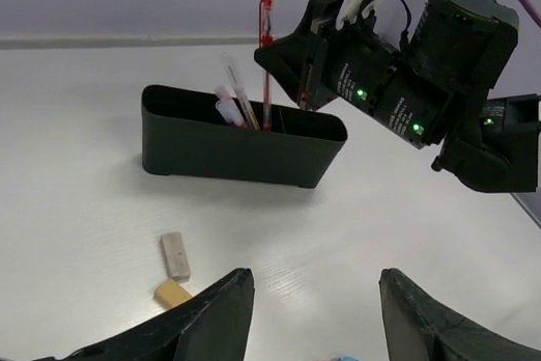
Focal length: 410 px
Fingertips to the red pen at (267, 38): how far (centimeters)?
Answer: 33.1
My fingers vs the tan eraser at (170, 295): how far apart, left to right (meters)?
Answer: left: 0.153
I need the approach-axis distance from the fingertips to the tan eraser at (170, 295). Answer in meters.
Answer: 0.122
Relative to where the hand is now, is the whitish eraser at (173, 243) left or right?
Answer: left
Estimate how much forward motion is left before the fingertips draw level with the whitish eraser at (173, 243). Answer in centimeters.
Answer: 18.1
